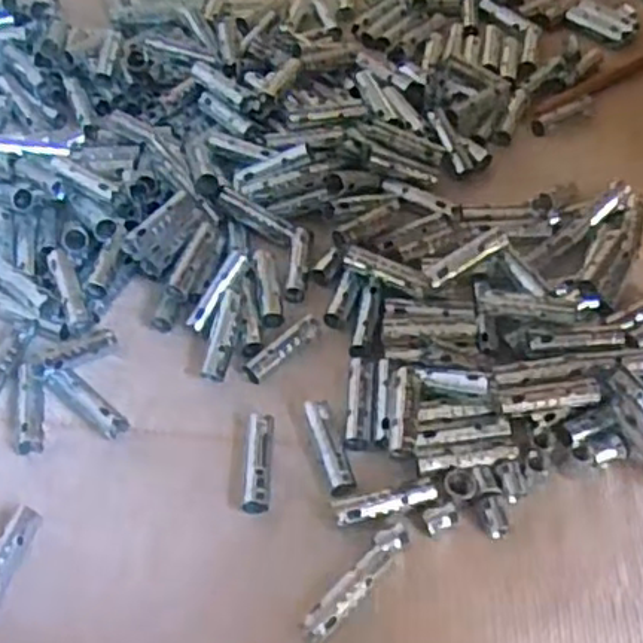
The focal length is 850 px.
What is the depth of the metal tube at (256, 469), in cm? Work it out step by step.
Opposite edges: (263, 414), (254, 514)
True span ≈ 3.8 cm
Span in pixels = √((263 − 254)² + (514 − 414)²) = 100 px
Depth = focal length × true span ÷ span in pixels = 850 × 3.8 ÷ 100 = 32.3 cm
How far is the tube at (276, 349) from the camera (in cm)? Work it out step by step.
Opposite edges: (247, 376), (317, 320)
True span ≈ 3.8 cm
Span in pixels = √((317 − 247)² + (376 − 320)²) = 90 px
Depth = focal length × true span ÷ span in pixels = 850 × 3.8 ÷ 90 = 35.9 cm
